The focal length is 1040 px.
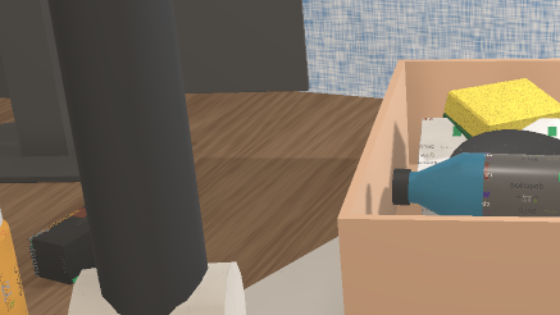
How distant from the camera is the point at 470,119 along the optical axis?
3.169 ft

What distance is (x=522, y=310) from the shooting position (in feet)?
2.475

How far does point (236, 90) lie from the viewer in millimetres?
1191

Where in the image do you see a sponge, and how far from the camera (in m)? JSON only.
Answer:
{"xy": [500, 106], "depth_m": 0.975}

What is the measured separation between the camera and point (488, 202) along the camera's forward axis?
80.3 centimetres

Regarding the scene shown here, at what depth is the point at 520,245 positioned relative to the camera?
734 mm

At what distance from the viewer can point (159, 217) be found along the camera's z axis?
508 mm

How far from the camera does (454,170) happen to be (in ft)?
2.672

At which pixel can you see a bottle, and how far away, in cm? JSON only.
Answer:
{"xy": [515, 186], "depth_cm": 79.7}

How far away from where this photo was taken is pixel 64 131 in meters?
1.217
